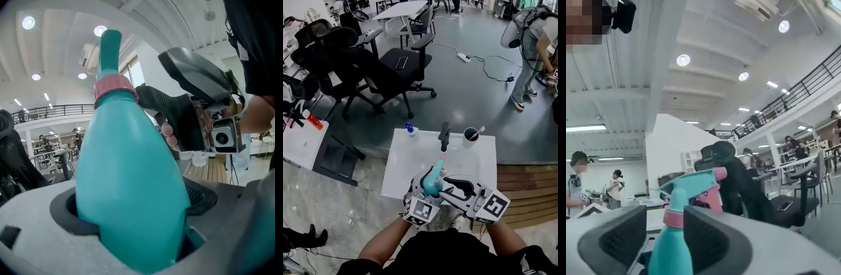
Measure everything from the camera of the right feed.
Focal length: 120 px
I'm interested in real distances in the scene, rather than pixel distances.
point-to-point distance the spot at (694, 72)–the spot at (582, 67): 5.1 m.
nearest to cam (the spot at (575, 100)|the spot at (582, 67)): The spot at (582, 67).
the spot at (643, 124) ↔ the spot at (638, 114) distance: 0.5 m.
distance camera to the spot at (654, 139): 3.4 m.
